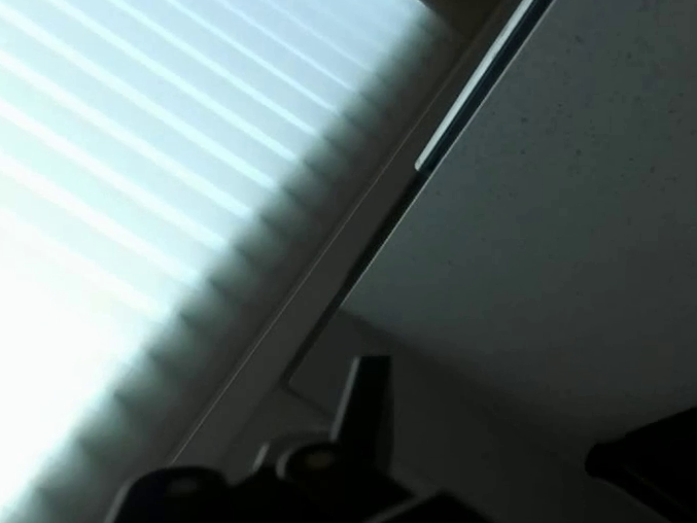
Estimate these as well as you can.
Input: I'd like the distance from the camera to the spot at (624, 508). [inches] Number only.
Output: 31.9
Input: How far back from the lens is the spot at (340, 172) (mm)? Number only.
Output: 1009
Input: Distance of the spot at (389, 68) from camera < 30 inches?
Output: No.
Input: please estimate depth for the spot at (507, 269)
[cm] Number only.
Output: 62.0
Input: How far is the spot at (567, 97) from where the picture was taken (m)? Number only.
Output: 0.463
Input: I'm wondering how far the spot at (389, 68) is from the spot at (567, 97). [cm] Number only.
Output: 67.2
